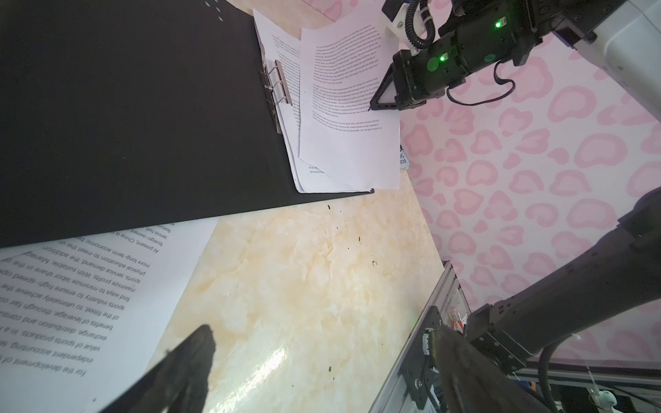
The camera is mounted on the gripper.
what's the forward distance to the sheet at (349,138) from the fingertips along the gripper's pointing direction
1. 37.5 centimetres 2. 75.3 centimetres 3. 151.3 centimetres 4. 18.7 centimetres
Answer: 1
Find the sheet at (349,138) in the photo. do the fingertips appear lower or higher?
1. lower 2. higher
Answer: 1
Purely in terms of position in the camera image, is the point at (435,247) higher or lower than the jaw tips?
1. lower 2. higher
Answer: 2
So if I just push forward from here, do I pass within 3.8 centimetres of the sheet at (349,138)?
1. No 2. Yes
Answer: 1
